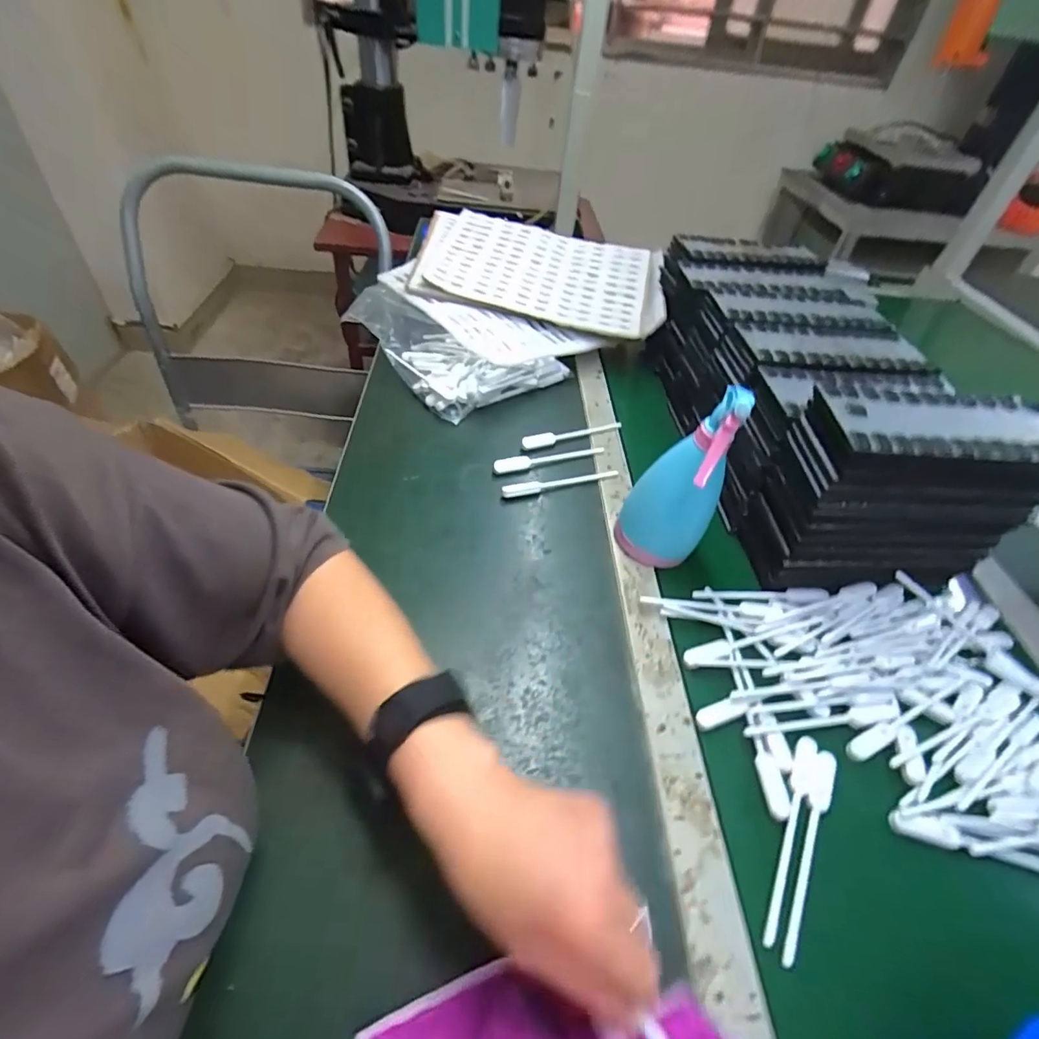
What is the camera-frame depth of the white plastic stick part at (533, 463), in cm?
62.0
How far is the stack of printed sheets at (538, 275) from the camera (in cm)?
79.8
